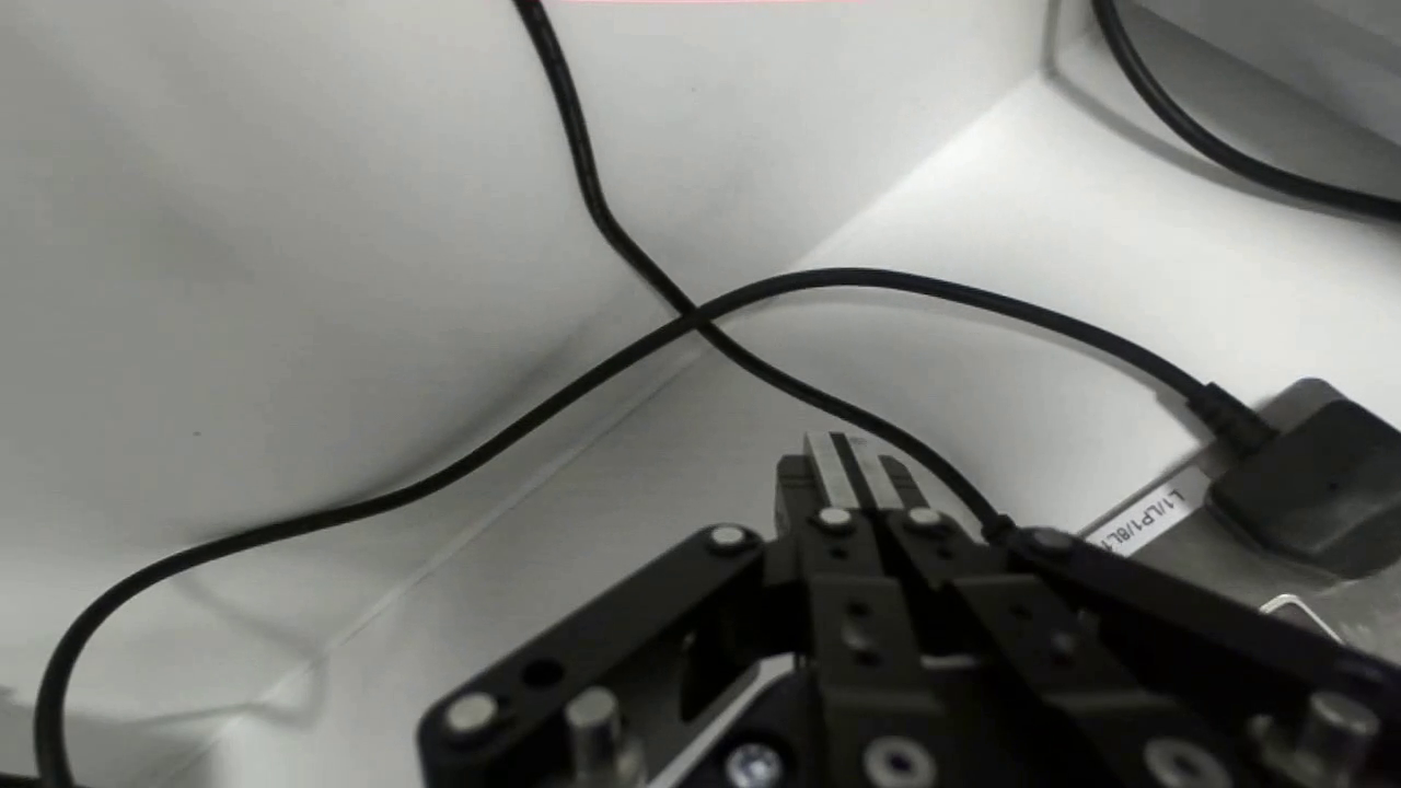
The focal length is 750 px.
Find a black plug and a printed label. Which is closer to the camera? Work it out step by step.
Black plug: at (1313, 481), depth ≈ 22.1 cm
Printed label: at (1145, 523), depth ≈ 25.7 cm
Comparison: 22.1 < 25.7
Closer to the camera: black plug
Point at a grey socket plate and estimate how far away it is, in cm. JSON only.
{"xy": [1205, 554], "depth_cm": 24.7}
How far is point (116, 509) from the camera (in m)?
0.272
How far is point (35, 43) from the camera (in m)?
0.164
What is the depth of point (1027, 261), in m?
0.305
